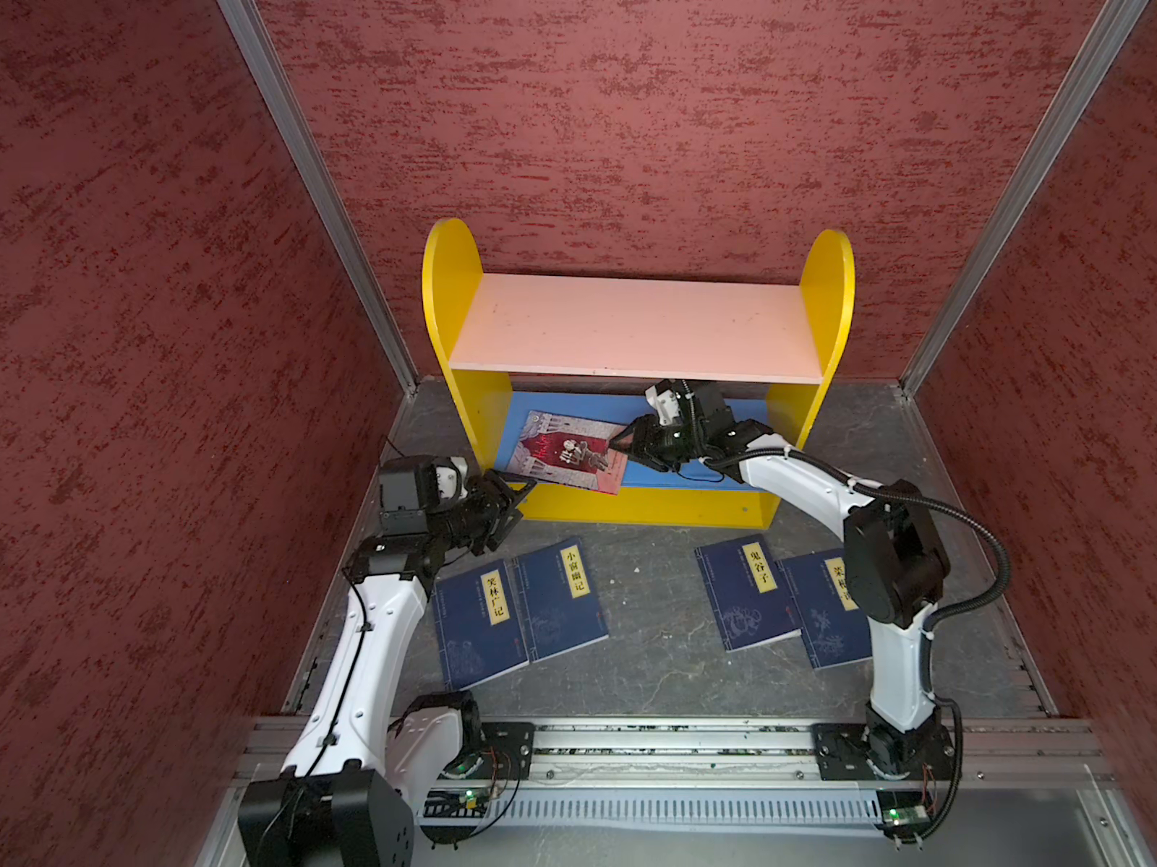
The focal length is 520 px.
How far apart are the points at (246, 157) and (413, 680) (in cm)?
81.5
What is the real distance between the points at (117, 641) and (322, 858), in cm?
37.7
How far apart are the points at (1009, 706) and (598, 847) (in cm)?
64.6
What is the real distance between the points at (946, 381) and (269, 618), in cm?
135.2
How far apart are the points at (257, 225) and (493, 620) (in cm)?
70.2
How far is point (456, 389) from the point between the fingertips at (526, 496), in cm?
19.1
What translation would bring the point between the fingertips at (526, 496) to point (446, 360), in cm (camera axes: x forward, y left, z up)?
-11.3, 7.9, 19.1
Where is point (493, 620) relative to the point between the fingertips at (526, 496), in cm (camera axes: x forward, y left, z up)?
7.2, 6.9, -21.5
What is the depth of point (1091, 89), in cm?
77.5
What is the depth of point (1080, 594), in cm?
79.5
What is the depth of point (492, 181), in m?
0.898
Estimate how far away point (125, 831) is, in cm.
58.0
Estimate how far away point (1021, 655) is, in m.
0.890
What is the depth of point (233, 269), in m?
0.728
